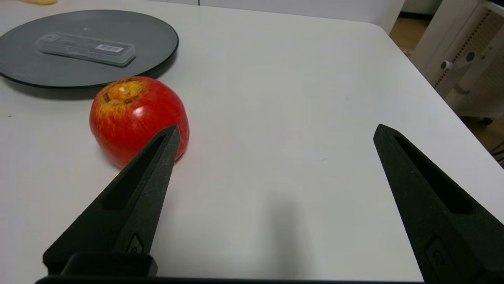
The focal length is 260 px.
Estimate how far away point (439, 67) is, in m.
1.627
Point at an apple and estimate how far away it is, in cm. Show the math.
Position in the image: (137, 107)
Edge pixels: (91, 128), (185, 113)
Apparent size = √((185 − 91)² + (128 − 113)²) = 95 px
Actual size ≈ 7.5 cm
Depth = focal length × actual size / apparent size = 260 × 7.5 / 95 = 20.5 cm
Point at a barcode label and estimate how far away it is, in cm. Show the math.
Position in the image: (105, 47)
Edge pixels: (96, 46), (121, 50)
Apparent size = √((121 − 96)² + (50 − 46)²) = 25 px
Actual size ≈ 3.6 cm
Depth = focal length × actual size / apparent size = 260 × 3.6 / 25 = 37.4 cm
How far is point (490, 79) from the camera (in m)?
1.399
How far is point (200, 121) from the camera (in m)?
0.288
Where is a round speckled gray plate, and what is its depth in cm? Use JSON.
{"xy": [34, 68], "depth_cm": 31.6}
